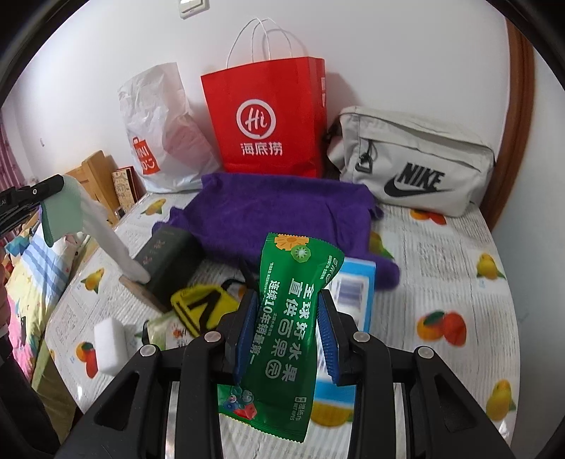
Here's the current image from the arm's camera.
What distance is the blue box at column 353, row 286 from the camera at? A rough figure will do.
22 centimeters.
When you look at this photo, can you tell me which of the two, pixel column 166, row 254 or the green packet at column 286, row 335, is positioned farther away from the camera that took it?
Pixel column 166, row 254.
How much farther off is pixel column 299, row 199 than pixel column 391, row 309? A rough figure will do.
17 centimeters.
